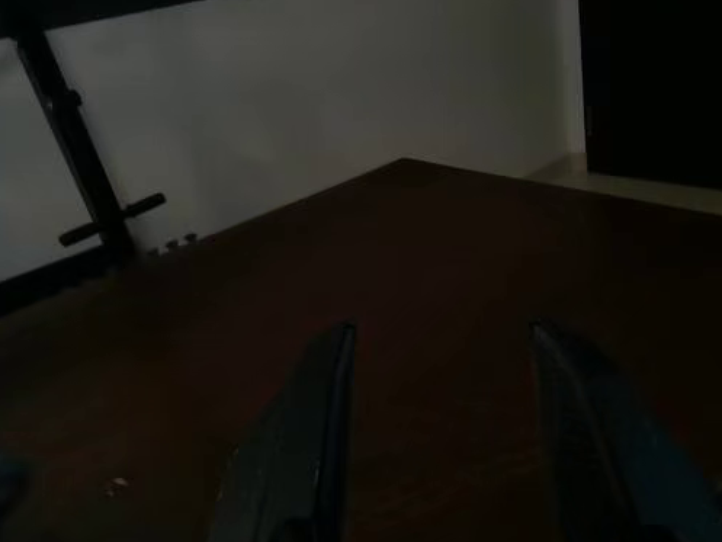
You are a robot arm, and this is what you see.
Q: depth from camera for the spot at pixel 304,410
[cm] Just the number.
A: 8.1
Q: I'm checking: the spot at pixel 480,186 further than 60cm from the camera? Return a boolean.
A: true
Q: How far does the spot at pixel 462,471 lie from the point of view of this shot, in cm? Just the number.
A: 31.5
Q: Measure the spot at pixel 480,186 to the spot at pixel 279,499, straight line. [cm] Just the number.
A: 69.4
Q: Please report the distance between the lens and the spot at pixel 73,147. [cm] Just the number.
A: 112.5
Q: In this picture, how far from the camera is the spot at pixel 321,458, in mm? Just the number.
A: 73
